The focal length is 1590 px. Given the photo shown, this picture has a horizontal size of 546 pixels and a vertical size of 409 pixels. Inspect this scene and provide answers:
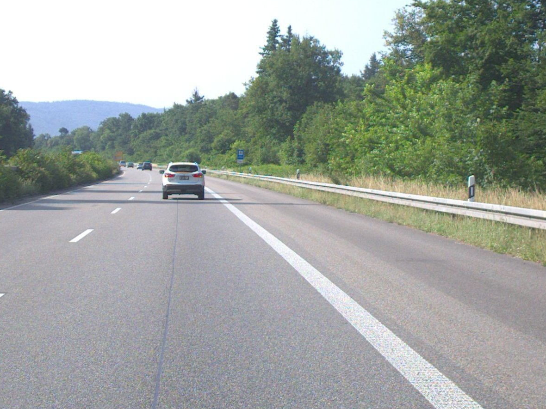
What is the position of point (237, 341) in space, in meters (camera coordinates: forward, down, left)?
(13.83, 1.19, 0.31)

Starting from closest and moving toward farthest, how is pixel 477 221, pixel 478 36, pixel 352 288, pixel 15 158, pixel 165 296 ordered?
pixel 165 296 → pixel 352 288 → pixel 477 221 → pixel 15 158 → pixel 478 36

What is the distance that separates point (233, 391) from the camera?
1078 centimetres

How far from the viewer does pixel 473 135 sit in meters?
53.2

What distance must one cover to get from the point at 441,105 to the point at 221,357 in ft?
175

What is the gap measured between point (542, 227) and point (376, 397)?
17521mm

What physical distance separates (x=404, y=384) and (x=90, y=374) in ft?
7.48

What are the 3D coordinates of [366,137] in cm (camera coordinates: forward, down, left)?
(7113, -299, -418)

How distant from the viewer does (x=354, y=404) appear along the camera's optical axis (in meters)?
10.3

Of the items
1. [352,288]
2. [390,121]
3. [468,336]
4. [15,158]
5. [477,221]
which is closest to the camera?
[468,336]

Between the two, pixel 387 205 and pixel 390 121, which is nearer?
pixel 387 205

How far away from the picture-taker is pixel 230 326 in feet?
49.5

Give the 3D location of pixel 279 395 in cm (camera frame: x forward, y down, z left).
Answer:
(1052, 126, -5)

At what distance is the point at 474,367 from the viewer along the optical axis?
1232 centimetres

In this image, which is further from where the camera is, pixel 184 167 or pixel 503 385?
pixel 184 167

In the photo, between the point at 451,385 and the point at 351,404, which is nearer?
the point at 351,404

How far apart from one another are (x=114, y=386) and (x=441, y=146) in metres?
49.6

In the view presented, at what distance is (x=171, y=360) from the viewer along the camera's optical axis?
12468 mm

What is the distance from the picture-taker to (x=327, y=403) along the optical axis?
10361mm

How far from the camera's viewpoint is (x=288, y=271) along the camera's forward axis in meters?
23.0

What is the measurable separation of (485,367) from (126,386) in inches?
118

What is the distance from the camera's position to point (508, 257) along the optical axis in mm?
26633

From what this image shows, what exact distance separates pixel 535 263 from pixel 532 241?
7.86 ft
